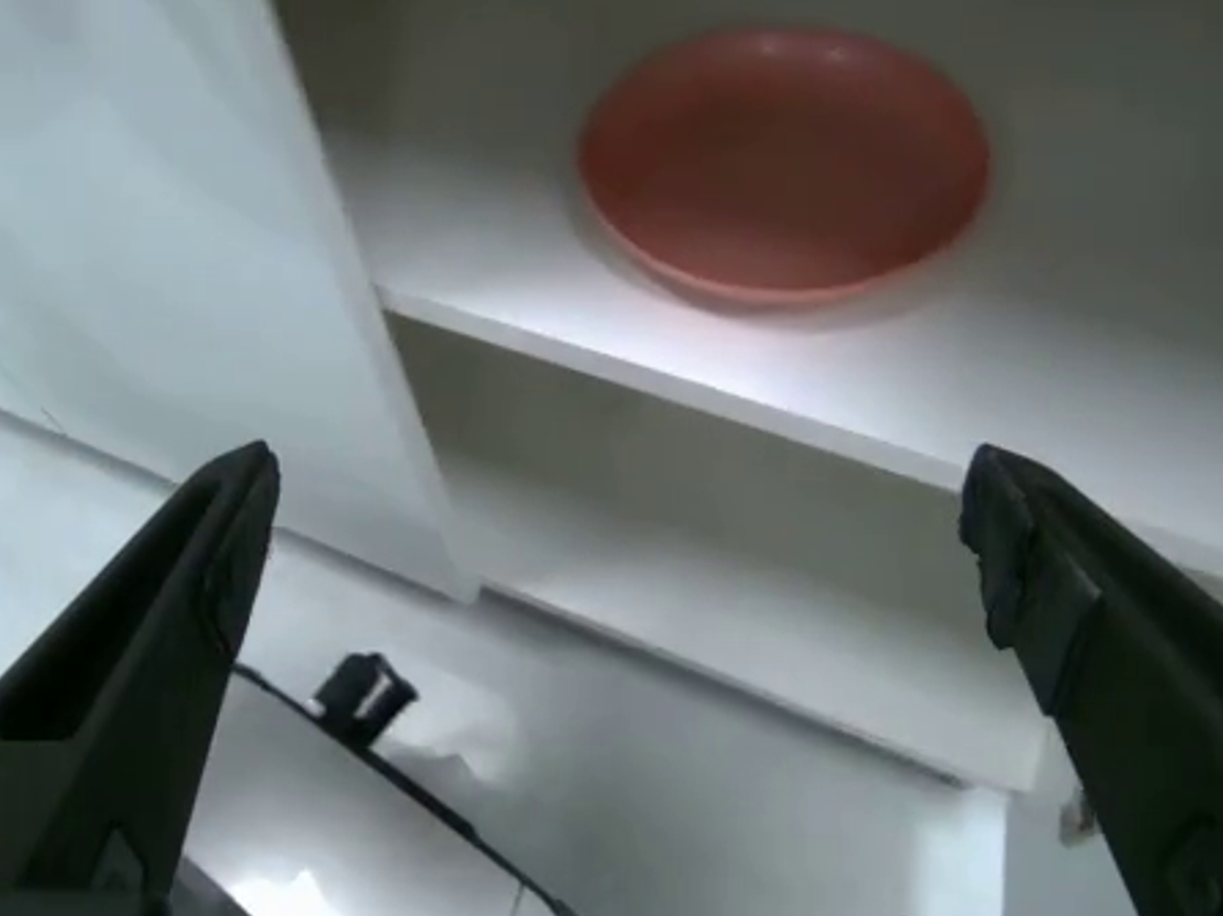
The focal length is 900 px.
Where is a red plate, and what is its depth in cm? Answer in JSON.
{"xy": [782, 146], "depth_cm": 36.8}
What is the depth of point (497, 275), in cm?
35.4
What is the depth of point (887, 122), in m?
0.366
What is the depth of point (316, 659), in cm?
71.7
